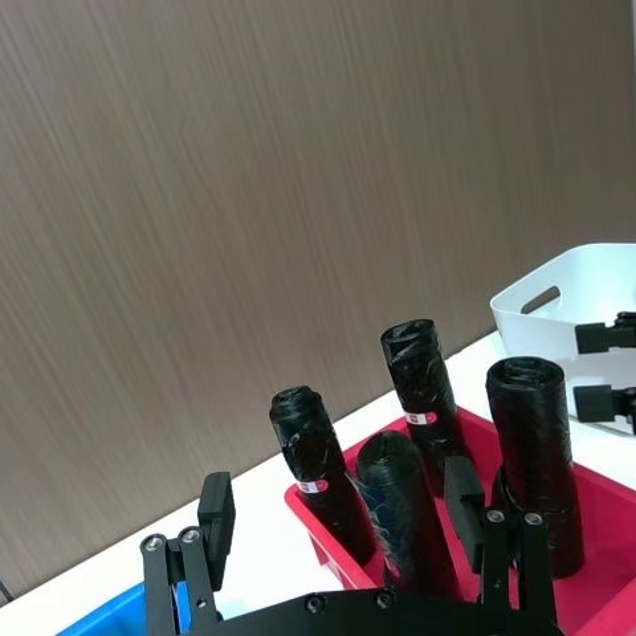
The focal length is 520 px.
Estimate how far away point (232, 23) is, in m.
0.512
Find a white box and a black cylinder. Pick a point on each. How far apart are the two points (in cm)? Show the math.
White box: pixel (596, 281), depth ≈ 63.1 cm
Black cylinder: pixel (305, 431), depth ≈ 38.1 cm
Offset in the image plane ≈ 37.0 cm
Depth offset = 63.1 − 38.1 = 25.0 cm
Distance = √(offset in the image plane² + depth offset²) = √(37.0² + 25.0²) = 44.7 cm
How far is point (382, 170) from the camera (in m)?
0.617
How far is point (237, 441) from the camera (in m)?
0.598
